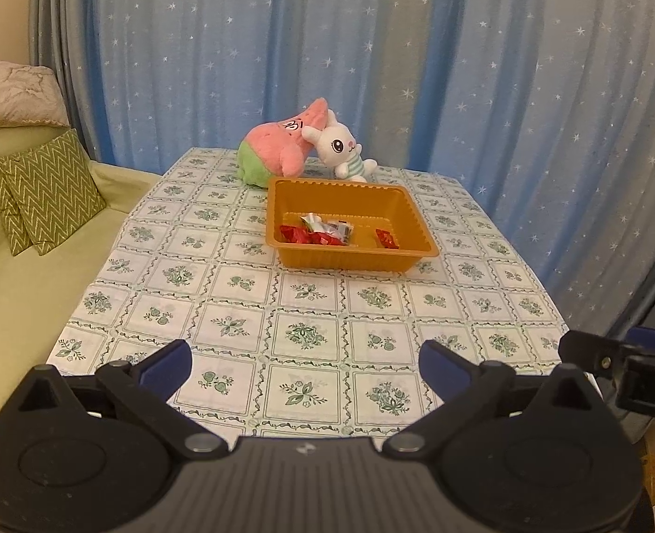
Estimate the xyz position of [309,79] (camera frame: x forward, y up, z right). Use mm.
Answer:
(923, 551, -46)

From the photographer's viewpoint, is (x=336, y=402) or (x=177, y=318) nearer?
(x=336, y=402)

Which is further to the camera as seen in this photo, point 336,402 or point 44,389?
point 336,402

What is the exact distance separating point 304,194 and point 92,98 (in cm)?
114.9

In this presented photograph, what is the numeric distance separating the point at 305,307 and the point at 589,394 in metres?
0.43

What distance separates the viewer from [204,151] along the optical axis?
0.88 m

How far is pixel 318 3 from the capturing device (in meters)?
0.77

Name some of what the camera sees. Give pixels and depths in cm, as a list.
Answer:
- pink plush star (280,148): 68.2 cm
- orange tray (349,257): 53.1 cm
- white plush rabbit (339,148): 72.2 cm

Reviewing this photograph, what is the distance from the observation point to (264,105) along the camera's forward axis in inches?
41.05

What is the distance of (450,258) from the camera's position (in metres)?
0.63

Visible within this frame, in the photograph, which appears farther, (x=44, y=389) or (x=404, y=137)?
(x=404, y=137)

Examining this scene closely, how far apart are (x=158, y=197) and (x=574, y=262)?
1409 mm

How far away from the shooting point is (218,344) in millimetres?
410

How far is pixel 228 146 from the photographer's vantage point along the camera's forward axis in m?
1.10

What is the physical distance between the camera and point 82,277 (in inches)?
34.84

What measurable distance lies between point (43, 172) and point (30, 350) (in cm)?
64.4

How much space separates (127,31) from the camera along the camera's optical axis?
915 millimetres

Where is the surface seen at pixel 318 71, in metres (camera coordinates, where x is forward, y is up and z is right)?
(0.906, 0.569, -0.019)
